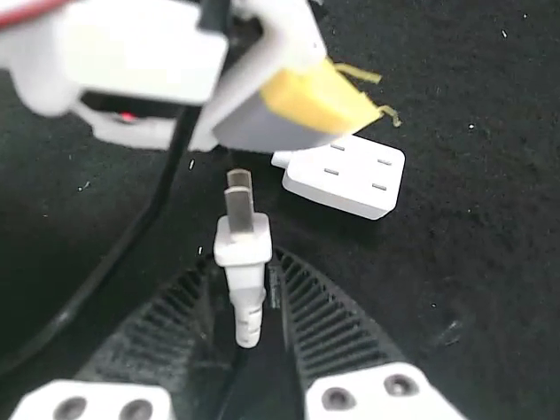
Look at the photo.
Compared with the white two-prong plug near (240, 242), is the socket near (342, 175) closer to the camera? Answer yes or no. No.
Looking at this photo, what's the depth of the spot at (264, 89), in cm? Close to 8.2 cm.
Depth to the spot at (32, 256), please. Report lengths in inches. Roughly 6.3 in.
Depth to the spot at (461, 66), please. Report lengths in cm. Somewhere near 21.4 cm.
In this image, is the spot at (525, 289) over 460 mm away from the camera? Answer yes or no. No.
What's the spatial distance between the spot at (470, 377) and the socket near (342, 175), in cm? Estimated: 10.4 cm.
